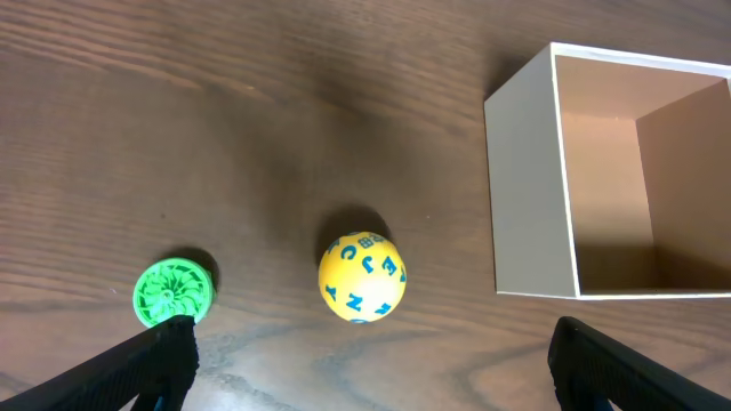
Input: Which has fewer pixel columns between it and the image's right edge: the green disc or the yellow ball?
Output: the yellow ball
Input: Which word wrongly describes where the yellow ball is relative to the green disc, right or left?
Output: left
